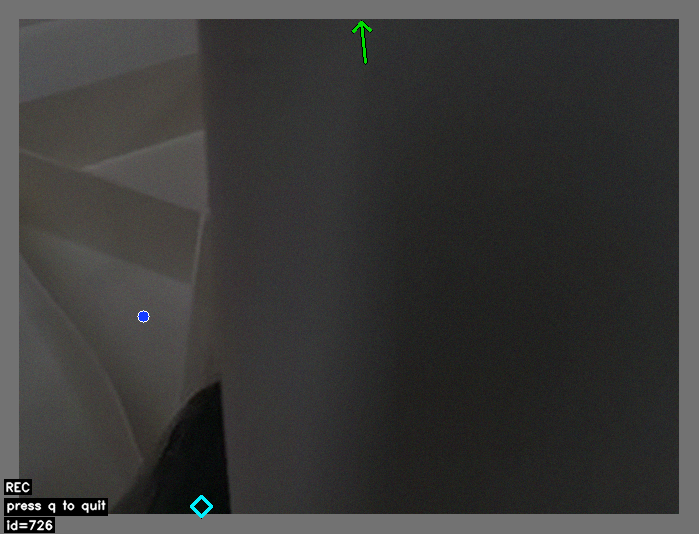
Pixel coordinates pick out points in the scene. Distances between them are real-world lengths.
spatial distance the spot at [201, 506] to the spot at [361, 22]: 36mm
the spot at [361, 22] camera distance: 50mm
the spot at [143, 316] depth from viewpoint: 228mm
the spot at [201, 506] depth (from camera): 65mm
